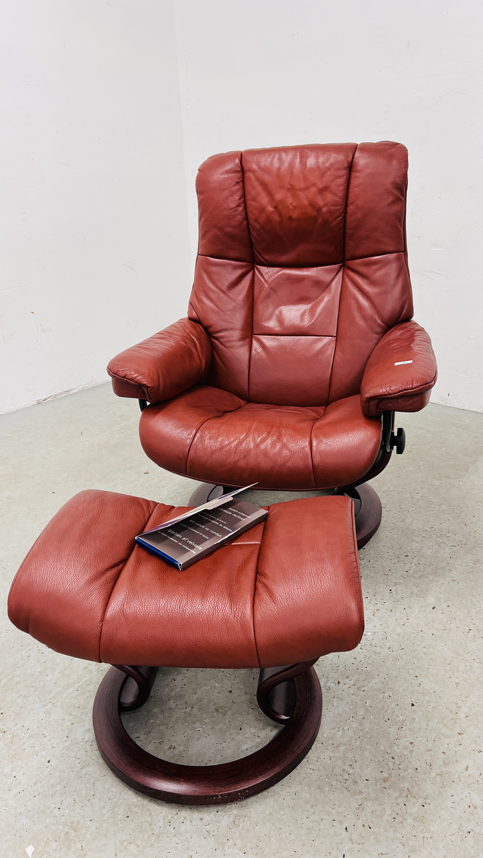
Tell me the distance between the red leather recliner chair seen at x=290, y=326 and the dark wood base ring seen at x=206, y=775. Tell me briefly. About 108.8 cm, straight-line.
Tell me the distance between the leather seat cushion seen at x=197, y=601 and point x=271, y=595. Tell me briefly. About 11.1 cm, straight-line.
Tell me the distance between point x=351, y=130 and point x=272, y=442. Tell me briefly. About 141.5 cm, straight-line.
Which is the far one, the dark wood base ring seen at x=206, y=775 or the red leather recliner chair? Answer in a sentence. The red leather recliner chair is further away.
How far is the leather seat cushion seen at x=197, y=601 from me, looking through this camera? Answer in a sentence. Its depth is about 101.1 cm.
Say the depth of point x=271, y=595. Tell me briefly. Roughly 101.1 cm.
I need to know if point x=157, y=726 is closer than 60 cm to the camera. No
